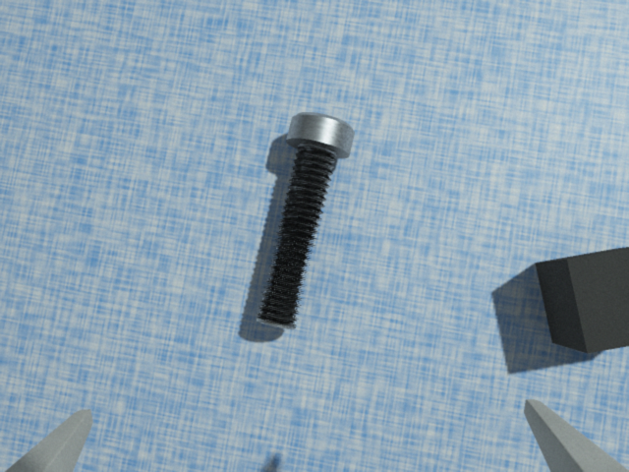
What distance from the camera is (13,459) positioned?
0.276 m

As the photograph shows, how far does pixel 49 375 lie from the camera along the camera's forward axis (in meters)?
0.278

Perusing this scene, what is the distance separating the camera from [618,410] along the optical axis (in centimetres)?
26.2

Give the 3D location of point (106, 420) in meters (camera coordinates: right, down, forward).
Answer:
(-0.103, 0.091, 0.275)

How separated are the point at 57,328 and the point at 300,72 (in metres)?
0.179

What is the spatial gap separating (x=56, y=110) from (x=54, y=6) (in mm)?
57

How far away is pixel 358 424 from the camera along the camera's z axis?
0.268 metres

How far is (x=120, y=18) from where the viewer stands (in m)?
0.292

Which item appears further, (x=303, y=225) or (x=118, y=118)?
(x=118, y=118)

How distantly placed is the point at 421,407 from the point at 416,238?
8.2 centimetres

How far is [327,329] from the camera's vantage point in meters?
0.273

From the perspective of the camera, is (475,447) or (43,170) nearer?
(475,447)

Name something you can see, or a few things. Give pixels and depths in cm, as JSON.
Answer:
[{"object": "block", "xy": [587, 299], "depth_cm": 22.9}, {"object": "bolt", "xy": [303, 209], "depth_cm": 25.5}]

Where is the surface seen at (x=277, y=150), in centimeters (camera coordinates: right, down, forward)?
(-1.9, -4.3, 28.1)

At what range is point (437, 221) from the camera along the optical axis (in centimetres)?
27.4

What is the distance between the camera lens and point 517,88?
0.277 metres

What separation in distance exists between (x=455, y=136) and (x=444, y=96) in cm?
2.1
